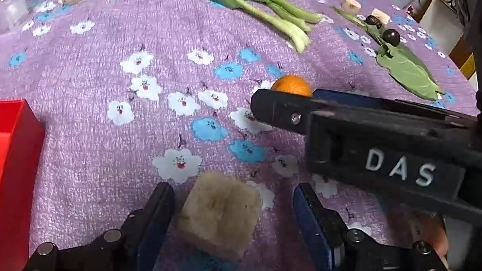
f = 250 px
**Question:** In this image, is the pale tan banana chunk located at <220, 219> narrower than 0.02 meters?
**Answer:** nope

